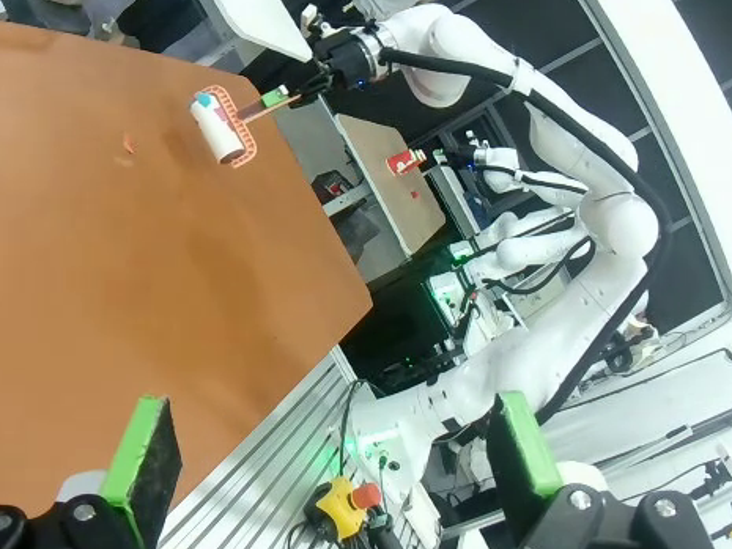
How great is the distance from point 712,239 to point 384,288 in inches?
121.43

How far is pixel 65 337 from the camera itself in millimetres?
458

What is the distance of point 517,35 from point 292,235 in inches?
136.28

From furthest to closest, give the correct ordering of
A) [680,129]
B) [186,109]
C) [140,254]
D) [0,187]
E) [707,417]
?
1. [680,129]
2. [707,417]
3. [186,109]
4. [140,254]
5. [0,187]

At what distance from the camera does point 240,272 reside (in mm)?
783

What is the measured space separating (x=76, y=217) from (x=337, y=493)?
56.2 centimetres

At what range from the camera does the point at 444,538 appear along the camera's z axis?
1.300m

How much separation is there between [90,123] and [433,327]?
1.761 meters

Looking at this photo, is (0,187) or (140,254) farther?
(140,254)

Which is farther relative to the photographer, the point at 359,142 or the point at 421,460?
the point at 359,142

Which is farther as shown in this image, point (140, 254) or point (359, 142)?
point (359, 142)

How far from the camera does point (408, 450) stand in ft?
3.546

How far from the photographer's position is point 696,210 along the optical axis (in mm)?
3899

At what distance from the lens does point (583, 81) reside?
3811 mm

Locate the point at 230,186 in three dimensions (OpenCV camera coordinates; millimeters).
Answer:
(-211, -137, 866)

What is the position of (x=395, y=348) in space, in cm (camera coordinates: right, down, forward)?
(12.2, 29.9, 229.4)

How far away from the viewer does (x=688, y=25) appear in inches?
135.58

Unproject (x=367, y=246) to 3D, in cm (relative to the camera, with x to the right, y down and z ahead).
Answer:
(0.8, -12.9, 261.4)

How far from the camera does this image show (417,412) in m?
1.066

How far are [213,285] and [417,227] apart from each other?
1796 mm

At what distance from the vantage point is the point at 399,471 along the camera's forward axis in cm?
109.6

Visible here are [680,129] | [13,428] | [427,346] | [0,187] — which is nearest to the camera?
[13,428]

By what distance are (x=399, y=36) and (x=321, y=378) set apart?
0.642 meters
